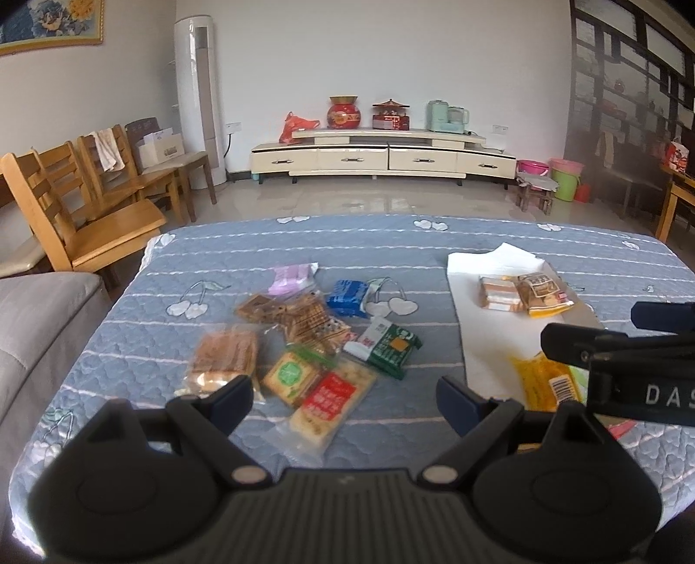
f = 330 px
Input: Suppose the blue packet @ 346,298 were placed in the barcode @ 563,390's spot. Would it appear smaller in the camera image than it does now?
Output: No.
Input: If the barcode tows the blue packet @ 346,298 behind it, which way is the pair heading in the image, left or right?
Output: Right.
Input: If the items were listed from top to bottom as they appear in the image, would the blue packet @ 346,298 come before the barcode?
Output: Yes.
Input: Sweeping the barcode closer to the blue packet @ 346,298: fingers go on which side of the barcode, right or left, in the camera view?
Output: Right.
Input: Suppose the lens is sharp at the distance of the blue packet @ 346,298. Is the barcode blurry from being in front of the focus or behind the focus?
Output: In front of the focus.
